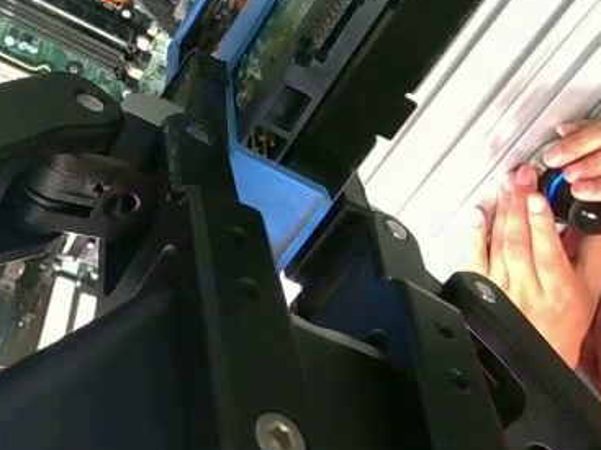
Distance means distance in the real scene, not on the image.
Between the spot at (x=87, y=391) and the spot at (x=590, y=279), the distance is 55 centimeters.
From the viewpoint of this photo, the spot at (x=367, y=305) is 12 centimeters away.
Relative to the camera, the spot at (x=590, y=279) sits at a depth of 56 centimeters.
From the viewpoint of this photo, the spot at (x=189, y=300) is 8 centimeters away.
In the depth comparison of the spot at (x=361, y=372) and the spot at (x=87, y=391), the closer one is the spot at (x=87, y=391).
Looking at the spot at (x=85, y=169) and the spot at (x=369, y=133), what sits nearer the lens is the spot at (x=85, y=169).
